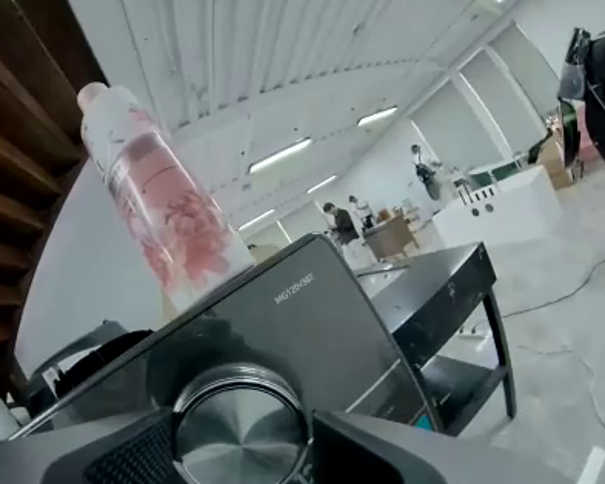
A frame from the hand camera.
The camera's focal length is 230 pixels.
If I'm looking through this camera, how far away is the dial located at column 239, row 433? 70 mm.
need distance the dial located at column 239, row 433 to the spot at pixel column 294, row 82 3362 mm.
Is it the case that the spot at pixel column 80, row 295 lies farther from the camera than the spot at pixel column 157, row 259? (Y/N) Y.
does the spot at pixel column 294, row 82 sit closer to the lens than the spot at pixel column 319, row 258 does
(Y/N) N.
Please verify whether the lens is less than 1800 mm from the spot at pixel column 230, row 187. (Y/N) N.
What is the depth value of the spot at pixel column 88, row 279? 1093 mm.
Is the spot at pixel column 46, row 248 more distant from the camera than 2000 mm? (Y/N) N.
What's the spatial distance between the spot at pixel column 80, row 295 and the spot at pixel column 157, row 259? 1641 mm.
